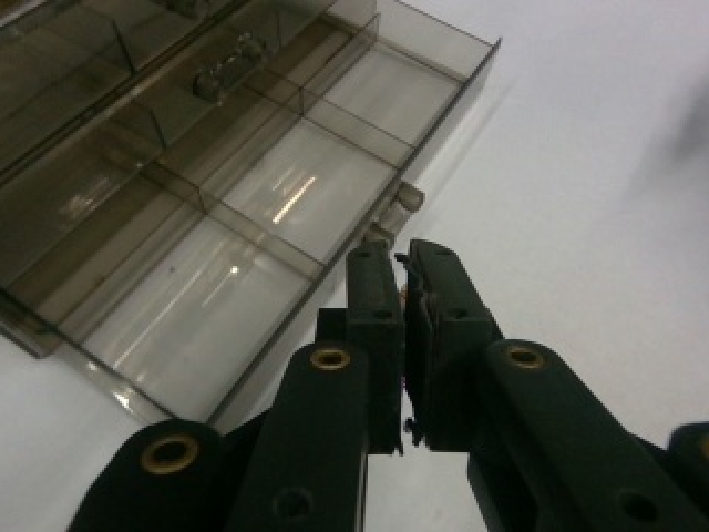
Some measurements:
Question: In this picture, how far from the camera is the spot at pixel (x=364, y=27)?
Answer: 26.2 centimetres

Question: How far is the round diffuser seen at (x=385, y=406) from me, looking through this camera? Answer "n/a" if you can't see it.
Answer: n/a

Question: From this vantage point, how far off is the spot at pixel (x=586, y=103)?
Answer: 25.7 centimetres

